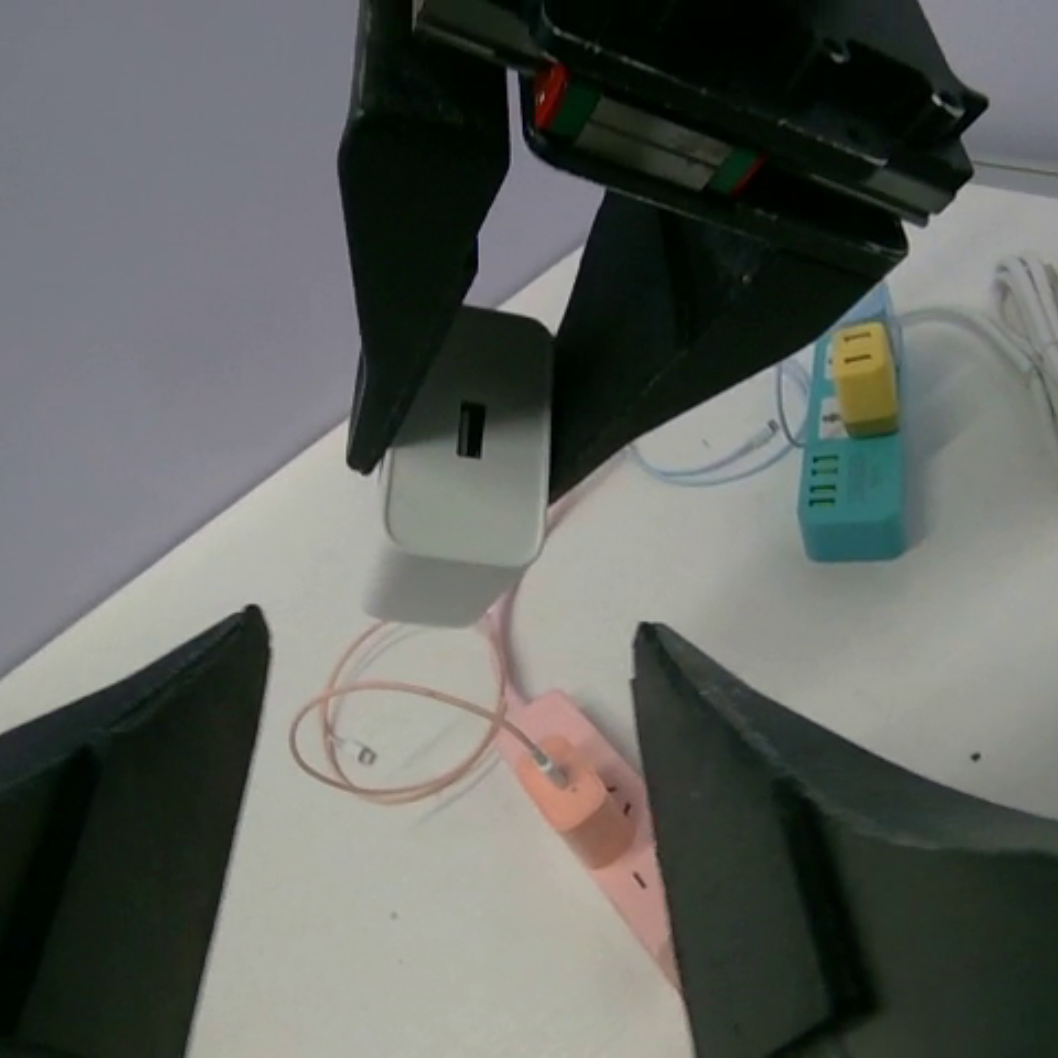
[request] Suppose a laser rangefinder on the camera measures both. Which reflection returns sooner, the teal USB charger or the white plug at <466, 474>?
[reply] the white plug
[request] Looking at this photo, which side of the teal USB charger holds the white plug at <466, 474>, right or left?
[reply] left
[request] In the picture, if the teal USB charger slid a little to the left, would the sideways gap between the teal USB charger and the white plug at <466, 474> widen?
[reply] no
[request] To bring the camera into contact with one of the white plug at <466, 474> or the brown two-pin plug at <583, 814>, which needs less travel?
[reply] the white plug
